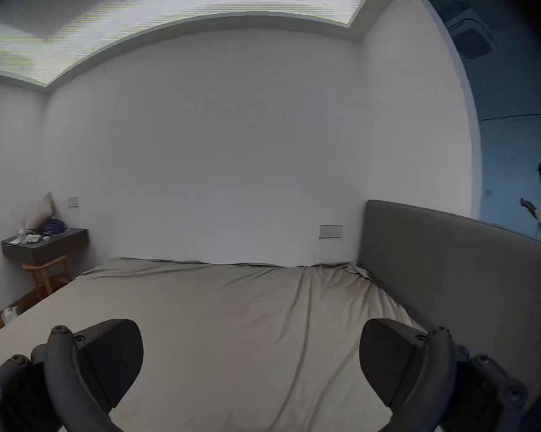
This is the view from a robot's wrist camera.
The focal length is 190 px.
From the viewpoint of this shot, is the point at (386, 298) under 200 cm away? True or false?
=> True
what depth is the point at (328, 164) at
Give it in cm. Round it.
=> 128
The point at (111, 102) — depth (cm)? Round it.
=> 107
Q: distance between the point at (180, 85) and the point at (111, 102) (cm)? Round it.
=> 66
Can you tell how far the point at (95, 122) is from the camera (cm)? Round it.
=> 108
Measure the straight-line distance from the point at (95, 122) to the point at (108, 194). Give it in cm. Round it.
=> 69
